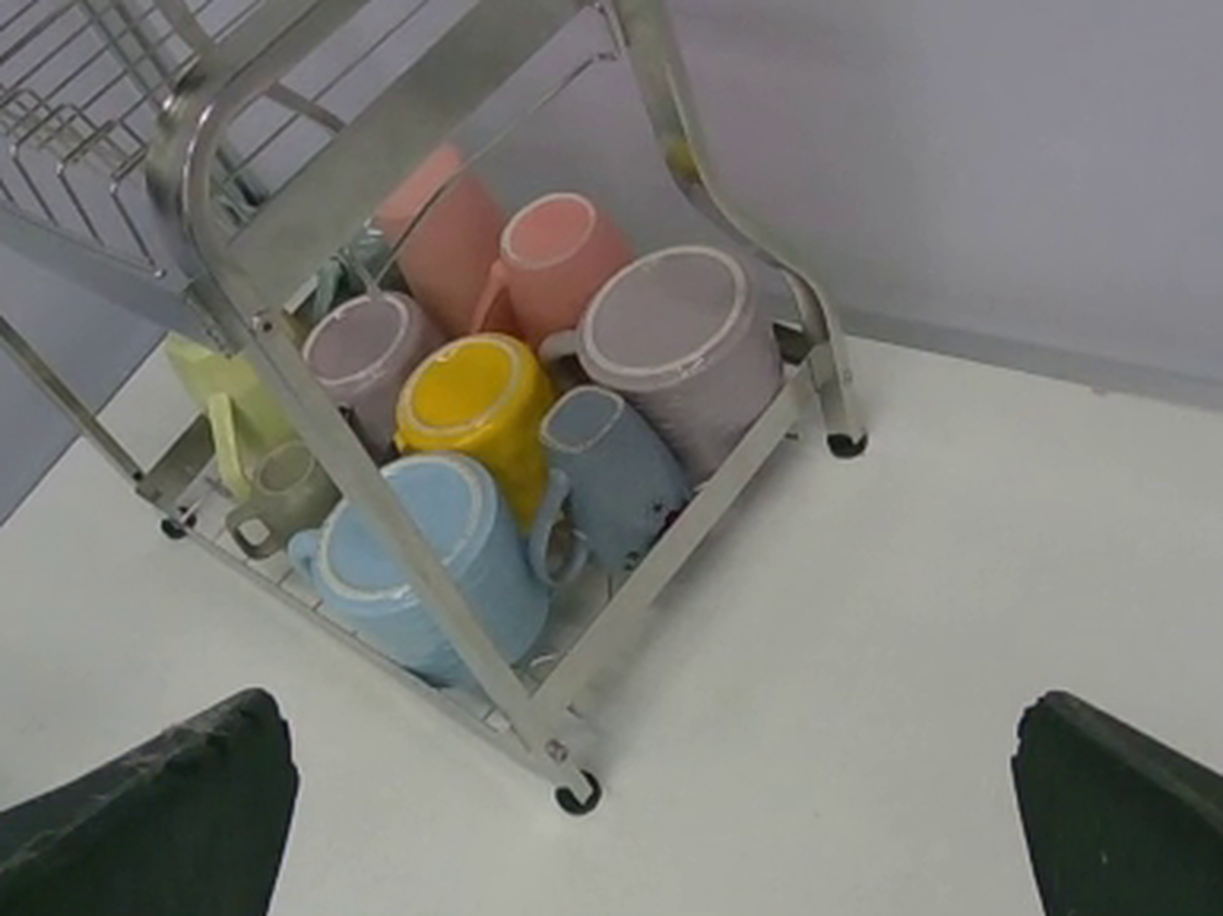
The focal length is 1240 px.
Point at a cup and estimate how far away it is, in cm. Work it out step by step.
Position in the image: (622, 486)
Opposite edges: (544, 415), (661, 531)
Span in pixels = √((661 − 544)² + (531 − 415)²) = 165 px
Physical span ≈ 8.4 cm
Depth = focal length × physical span / span in pixels = 1240 × 8.4 / 165 = 63.1 cm
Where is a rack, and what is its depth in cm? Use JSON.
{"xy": [242, 52], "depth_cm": 32.9}
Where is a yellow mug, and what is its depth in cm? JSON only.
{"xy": [476, 397], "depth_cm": 65.1}
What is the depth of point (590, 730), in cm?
67.3
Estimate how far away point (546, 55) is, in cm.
75.3
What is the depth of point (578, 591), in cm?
68.4
